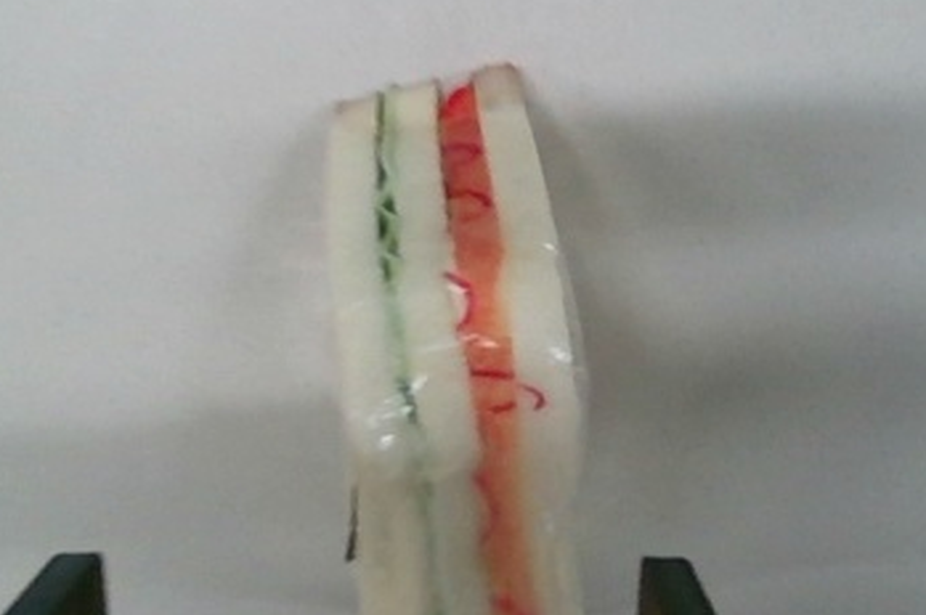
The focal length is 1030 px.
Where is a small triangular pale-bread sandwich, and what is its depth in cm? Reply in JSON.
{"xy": [463, 428], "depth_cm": 18.5}
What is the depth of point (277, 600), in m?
0.29
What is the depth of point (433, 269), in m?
0.20
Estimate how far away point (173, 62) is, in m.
0.25
